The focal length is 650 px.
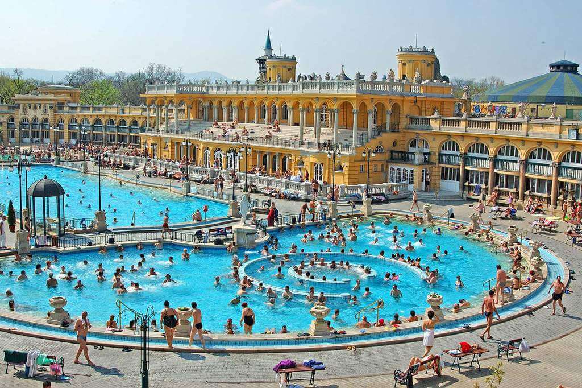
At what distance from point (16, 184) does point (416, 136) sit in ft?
109

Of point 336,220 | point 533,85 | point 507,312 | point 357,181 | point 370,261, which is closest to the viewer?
point 507,312

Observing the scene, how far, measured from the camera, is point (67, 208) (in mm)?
42500

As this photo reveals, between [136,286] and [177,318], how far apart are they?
20.7 feet

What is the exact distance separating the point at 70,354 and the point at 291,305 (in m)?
8.48

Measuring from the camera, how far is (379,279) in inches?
1073

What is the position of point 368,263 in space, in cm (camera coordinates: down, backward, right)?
(316, -2984, 353)

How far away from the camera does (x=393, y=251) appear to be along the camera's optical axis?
32094 millimetres

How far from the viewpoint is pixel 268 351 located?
18.1 m

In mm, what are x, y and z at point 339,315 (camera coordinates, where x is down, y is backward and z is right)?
(4249, -22828, 1702)

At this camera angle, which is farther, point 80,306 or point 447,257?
point 447,257

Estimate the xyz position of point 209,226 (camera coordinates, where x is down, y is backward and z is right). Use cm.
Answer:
(177, -3594, -450)

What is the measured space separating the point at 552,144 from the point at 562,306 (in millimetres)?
21698

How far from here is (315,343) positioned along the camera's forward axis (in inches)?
734

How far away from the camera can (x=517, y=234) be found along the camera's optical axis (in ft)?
115

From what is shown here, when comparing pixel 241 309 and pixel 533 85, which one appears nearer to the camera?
pixel 241 309

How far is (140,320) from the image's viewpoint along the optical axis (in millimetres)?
21312

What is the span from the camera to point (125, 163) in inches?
2520

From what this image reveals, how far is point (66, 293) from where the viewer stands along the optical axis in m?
24.3

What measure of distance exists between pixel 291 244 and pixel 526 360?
52.7 ft

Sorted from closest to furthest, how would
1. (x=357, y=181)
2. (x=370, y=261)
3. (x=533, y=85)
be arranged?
(x=370, y=261)
(x=357, y=181)
(x=533, y=85)

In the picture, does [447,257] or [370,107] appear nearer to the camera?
[447,257]

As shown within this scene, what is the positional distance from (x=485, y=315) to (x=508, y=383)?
4852mm
